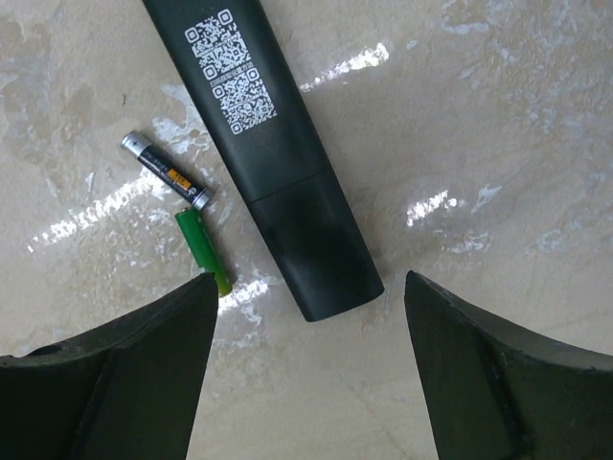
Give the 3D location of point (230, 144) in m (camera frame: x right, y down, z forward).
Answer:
(-0.033, -0.036, 0.148)

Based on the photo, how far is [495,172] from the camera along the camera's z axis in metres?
0.162

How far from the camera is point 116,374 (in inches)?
2.84

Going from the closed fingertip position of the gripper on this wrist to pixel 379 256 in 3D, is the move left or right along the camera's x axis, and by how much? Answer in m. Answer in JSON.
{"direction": "right", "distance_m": 0.032}

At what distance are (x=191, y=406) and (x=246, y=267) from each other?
0.074m

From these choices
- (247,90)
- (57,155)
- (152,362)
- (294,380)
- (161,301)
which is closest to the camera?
(152,362)

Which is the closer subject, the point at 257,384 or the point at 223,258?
the point at 223,258

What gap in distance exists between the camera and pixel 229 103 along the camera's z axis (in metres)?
0.143

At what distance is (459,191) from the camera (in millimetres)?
165

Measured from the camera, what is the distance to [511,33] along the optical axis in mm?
145

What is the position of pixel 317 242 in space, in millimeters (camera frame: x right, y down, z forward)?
(1, 3, 159)

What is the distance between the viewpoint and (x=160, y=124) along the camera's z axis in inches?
6.31

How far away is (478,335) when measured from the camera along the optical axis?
84mm

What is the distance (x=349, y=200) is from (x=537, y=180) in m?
0.082

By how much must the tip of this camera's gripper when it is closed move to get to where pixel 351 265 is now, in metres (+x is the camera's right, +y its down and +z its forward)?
(0.017, -0.005, 0.013)

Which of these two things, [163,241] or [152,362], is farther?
[163,241]

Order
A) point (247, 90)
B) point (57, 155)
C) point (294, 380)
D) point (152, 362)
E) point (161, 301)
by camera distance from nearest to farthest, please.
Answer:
point (152, 362), point (161, 301), point (247, 90), point (57, 155), point (294, 380)

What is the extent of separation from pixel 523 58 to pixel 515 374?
133 millimetres

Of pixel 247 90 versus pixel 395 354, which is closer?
pixel 247 90

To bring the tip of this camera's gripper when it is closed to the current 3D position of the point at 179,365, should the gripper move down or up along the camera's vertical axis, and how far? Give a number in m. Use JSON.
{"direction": "down", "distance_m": 0.019}

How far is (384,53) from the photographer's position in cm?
14.9

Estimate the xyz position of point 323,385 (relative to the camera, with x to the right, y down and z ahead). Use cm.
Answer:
(0.5, 7.9, 19.7)

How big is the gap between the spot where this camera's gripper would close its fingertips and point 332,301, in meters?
0.023

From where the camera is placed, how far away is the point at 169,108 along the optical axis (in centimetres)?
15.8

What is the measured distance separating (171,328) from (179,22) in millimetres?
108

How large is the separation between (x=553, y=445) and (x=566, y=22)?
6.08 inches

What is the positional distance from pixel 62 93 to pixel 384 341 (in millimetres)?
184
